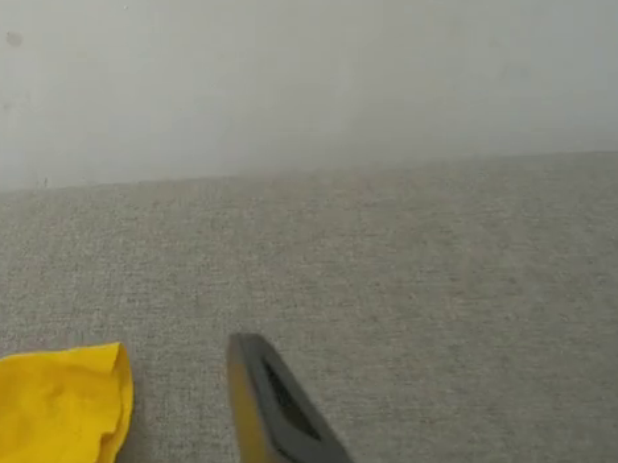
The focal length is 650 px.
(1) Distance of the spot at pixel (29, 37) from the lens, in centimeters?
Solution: 38.3 cm
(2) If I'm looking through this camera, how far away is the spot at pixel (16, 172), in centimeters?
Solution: 44.1 cm
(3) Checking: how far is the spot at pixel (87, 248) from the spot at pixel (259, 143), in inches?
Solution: 7.6 in
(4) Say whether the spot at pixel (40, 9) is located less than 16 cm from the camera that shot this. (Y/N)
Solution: N
